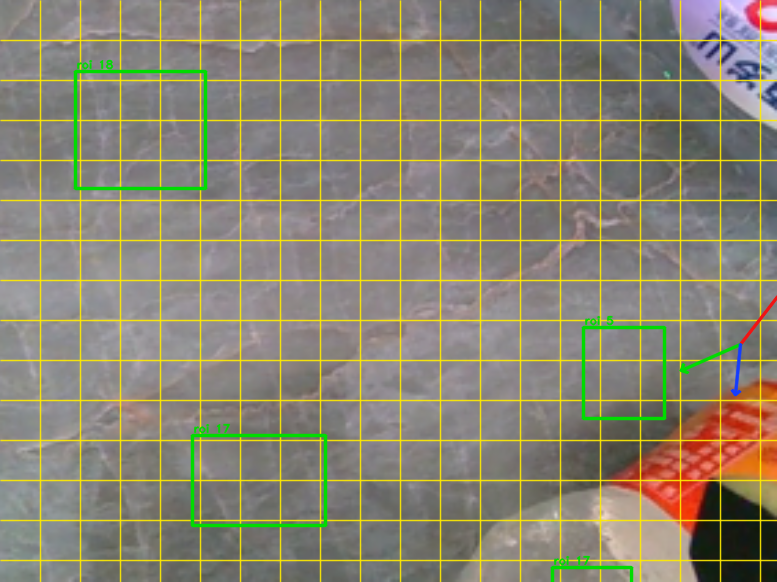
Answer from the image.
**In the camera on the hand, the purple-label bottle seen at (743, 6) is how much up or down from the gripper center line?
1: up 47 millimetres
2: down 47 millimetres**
1

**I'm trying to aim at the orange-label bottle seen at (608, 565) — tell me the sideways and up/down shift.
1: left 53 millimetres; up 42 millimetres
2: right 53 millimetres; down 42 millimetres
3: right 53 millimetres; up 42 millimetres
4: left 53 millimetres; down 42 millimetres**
2

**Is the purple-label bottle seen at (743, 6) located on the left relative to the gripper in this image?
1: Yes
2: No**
2

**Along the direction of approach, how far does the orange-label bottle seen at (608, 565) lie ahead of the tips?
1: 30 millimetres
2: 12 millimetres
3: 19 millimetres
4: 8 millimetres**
1

